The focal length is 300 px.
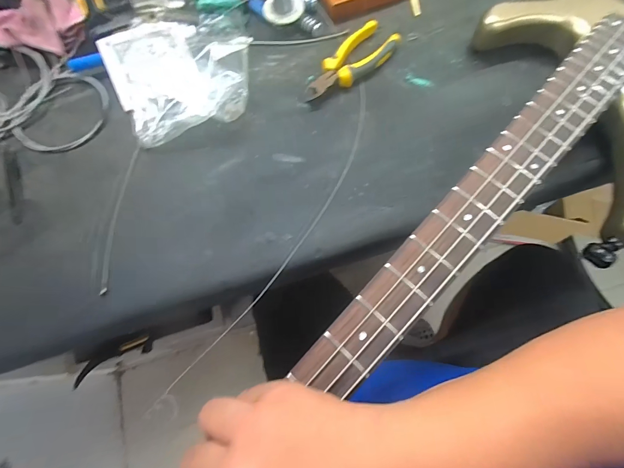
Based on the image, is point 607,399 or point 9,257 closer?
point 607,399

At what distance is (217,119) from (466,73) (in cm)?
31.7

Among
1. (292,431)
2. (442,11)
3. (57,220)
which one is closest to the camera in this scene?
(292,431)

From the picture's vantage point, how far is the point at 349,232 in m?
0.329

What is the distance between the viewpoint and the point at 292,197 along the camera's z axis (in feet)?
1.104

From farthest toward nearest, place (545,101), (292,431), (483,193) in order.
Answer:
(545,101)
(483,193)
(292,431)

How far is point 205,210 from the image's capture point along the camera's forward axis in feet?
1.098

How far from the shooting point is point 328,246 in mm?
322

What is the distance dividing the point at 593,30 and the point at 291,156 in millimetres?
364

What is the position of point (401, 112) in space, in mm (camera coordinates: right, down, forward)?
(108, -147, 368)

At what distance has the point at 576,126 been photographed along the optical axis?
0.288 meters

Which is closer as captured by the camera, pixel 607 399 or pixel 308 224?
pixel 607 399

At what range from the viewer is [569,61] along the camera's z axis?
31.7 centimetres

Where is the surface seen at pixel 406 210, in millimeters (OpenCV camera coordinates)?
(105, -26, 337)

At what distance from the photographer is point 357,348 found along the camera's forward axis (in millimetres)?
230

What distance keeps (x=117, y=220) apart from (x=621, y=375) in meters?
0.435

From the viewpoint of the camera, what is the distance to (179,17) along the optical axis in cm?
39.0

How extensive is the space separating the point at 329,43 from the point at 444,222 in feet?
0.995

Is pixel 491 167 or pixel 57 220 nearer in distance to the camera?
pixel 491 167

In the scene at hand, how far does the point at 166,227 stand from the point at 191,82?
0.645ft

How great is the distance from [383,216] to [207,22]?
0.349m

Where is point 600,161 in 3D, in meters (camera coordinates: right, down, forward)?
(0.323, -0.082, 0.340)

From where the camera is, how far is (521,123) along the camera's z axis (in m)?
0.295
